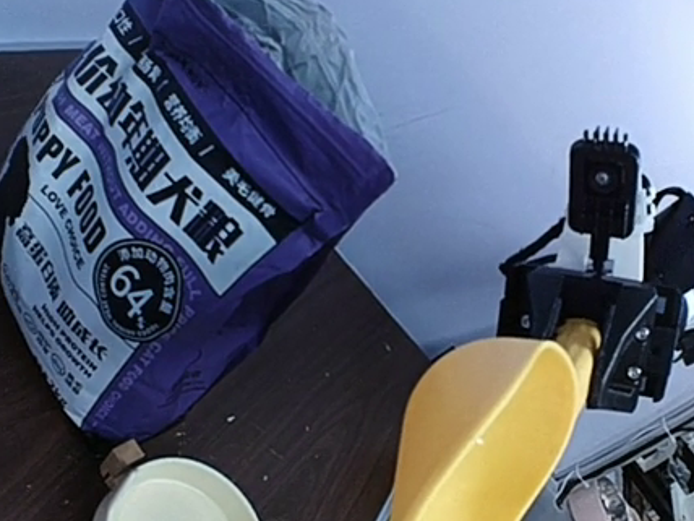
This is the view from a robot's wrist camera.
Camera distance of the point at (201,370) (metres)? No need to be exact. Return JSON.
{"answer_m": 0.36}
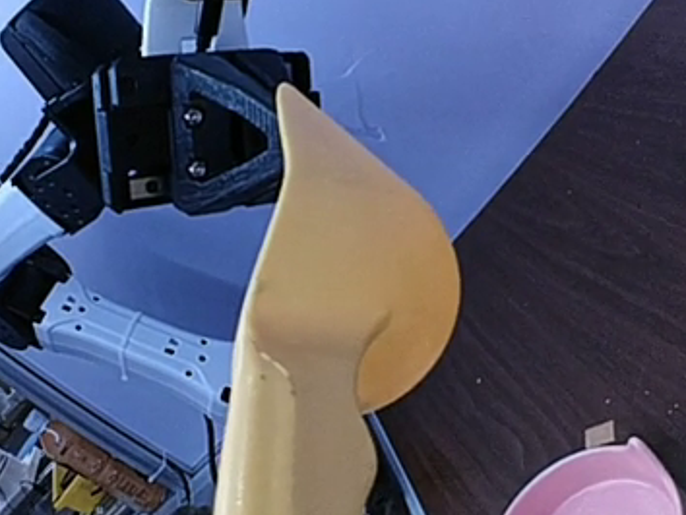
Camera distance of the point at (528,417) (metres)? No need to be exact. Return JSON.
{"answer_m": 0.51}
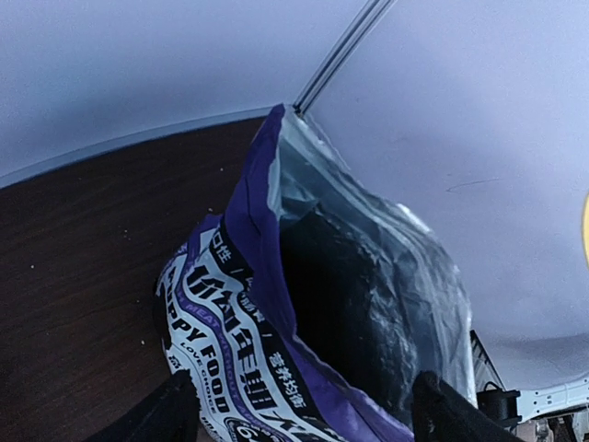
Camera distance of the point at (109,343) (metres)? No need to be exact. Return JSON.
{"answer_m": 0.31}
